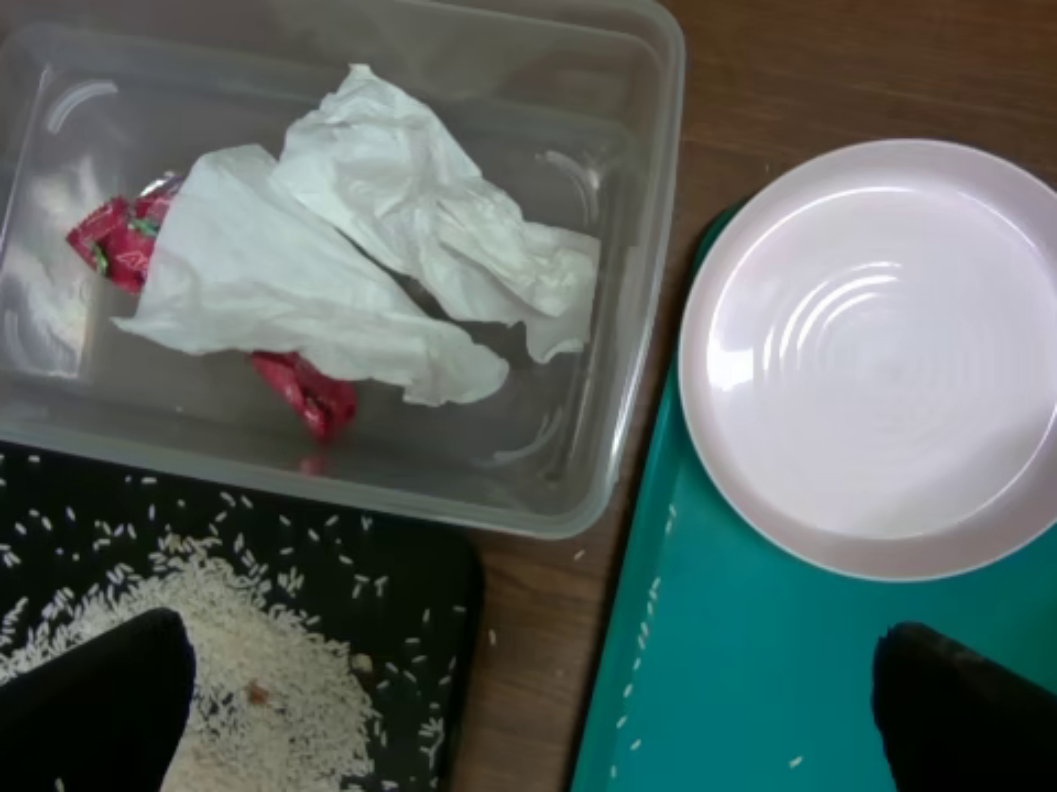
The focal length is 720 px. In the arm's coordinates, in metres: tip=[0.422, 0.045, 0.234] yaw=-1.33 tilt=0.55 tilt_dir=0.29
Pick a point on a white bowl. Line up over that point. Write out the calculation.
White bowl: pixel (903, 372)
Spot straight below the gripper: (545, 541)
Error right in the image: about 0.160 m
Error up in the image: about 0.067 m
Image right, in the arm's axes = (cos(yaw), sin(yaw)) = (cos(-1.33), sin(-1.33)) = (0.238, -0.971)
Image up, in the arm's axes = (-sin(yaw), cos(yaw)) = (0.971, 0.238)
Move = error right * image right + error up * image up = 0.160 * (0.238, -0.971) + 0.067 * (0.971, 0.238) = (0.103, -0.139) m
Target = tip + move = (0.422, 0.045) + (0.103, -0.139) = (0.525, -0.094) m
Length of the move = sqrt(0.103^2 + (-0.139)^2) = 0.173 m
Already lined up (within 0.02 m)? 0.173 >= 0.02, so no
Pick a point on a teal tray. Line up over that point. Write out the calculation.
Teal tray: pixel (727, 707)
Spot straight below the gripper: (545, 541)
Error right in the image: about 0.082 m
Error up in the image: about -0.085 m
Image right, in the arm's axes = (cos(yaw), sin(yaw)) = (cos(-1.33), sin(-1.33)) = (0.238, -0.971)
Image up, in the arm's axes = (-sin(yaw), cos(yaw)) = (0.971, 0.238)
Move = error right * image right + error up * image up = 0.082 * (0.238, -0.971) + (-0.085) * (0.971, 0.238) = (-0.063, -0.100) m
Target = tip + move = (0.422, 0.045) + (-0.063, -0.100) = (0.359, -0.055) m
Length of the move = sqrt((-0.063)^2 + (-0.100)^2) = 0.118 m
Already lined up (within 0.02 m)? 0.118 >= 0.02, so no
